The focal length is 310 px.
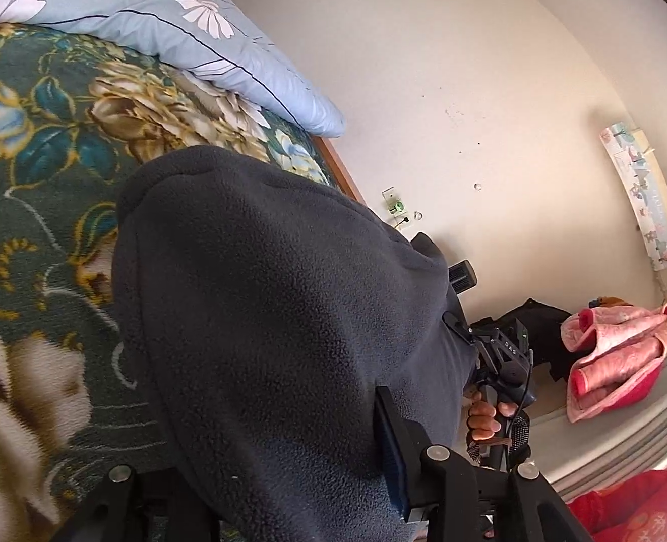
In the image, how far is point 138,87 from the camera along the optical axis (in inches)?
8.98

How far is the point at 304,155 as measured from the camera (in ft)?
1.939

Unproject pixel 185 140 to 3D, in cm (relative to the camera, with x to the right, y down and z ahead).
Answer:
(-14.2, -13.4, 26.2)

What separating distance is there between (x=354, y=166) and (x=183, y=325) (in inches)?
76.11

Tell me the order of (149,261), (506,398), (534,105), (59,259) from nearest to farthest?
1. (149,261)
2. (59,259)
3. (506,398)
4. (534,105)

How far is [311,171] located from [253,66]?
23.3cm

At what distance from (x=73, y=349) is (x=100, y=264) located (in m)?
0.053

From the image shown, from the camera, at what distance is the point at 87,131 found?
15.7 centimetres

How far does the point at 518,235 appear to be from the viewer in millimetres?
1632

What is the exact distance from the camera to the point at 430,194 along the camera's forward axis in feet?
5.782

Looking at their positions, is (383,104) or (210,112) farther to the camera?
(383,104)

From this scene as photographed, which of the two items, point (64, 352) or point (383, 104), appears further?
point (383, 104)

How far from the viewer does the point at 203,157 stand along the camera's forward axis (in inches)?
4.59

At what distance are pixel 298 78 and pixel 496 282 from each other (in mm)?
1615

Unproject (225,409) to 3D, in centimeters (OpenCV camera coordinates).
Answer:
(-2.7, 3.4, 6.9)

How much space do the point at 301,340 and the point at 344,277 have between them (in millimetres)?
46

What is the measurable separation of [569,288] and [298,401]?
6.915 feet

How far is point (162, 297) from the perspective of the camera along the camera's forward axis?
0.252ft

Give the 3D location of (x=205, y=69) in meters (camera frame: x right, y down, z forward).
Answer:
(-0.169, -0.287, 0.337)

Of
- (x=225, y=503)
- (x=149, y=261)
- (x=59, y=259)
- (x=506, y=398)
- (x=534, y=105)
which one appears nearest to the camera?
(x=225, y=503)

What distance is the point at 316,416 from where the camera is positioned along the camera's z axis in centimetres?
8.5

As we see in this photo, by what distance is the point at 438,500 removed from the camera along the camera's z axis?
5.5cm

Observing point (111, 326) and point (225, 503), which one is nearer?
point (225, 503)
